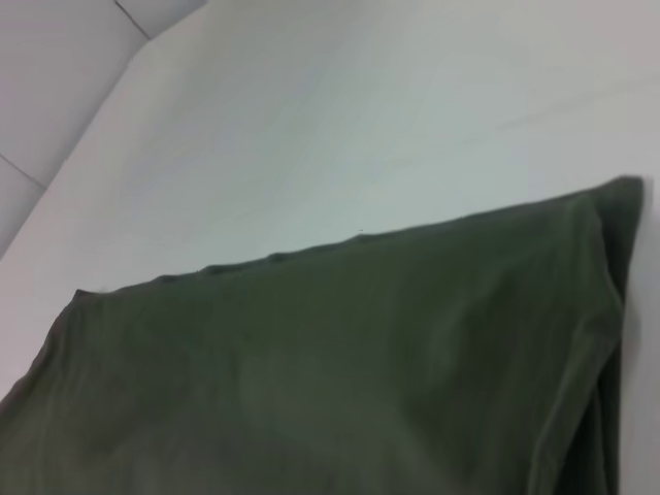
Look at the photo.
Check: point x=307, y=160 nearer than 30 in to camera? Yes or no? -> Yes
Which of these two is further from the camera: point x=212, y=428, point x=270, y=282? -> Point x=270, y=282
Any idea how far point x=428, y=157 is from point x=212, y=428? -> 9.1 in
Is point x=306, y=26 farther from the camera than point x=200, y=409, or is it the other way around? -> Point x=306, y=26
